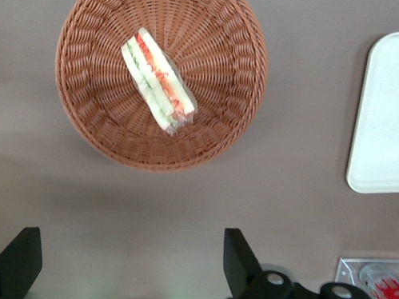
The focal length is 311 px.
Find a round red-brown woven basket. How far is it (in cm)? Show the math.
Position in the image: (228, 9)
Edge pixels: (60, 95), (263, 34)
Apparent span = √((263 − 60)² + (95 − 34)²) = 212 px
Actual span ≈ 29.0 cm
Distance from the camera = focal length × actual span / apparent span = 311 × 29.0 / 212 = 42.5 cm
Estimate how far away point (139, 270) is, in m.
0.618
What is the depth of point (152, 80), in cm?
39.5
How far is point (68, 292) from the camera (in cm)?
64.2
